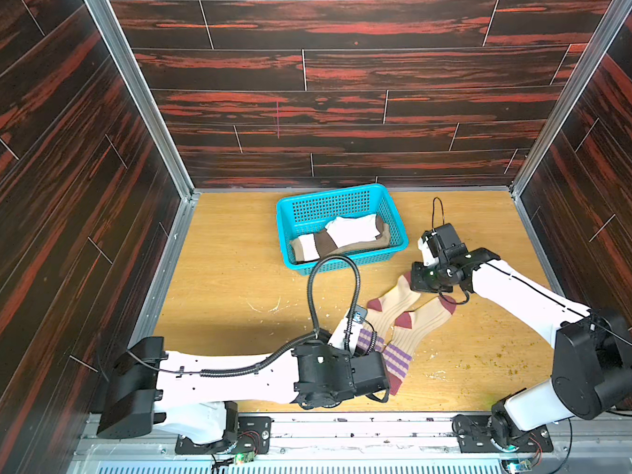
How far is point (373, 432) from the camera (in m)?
0.77
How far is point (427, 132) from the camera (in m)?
1.06
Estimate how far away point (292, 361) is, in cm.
49.2
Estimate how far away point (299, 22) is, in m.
0.81
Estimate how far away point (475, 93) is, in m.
0.96
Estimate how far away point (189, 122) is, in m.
1.03
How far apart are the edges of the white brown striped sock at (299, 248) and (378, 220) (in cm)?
24.9
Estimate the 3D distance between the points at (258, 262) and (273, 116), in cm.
43.7
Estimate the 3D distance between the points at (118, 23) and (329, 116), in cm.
55.9
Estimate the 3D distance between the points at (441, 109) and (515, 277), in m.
0.60
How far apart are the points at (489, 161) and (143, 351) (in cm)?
112.3
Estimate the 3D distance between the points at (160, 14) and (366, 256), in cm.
77.8
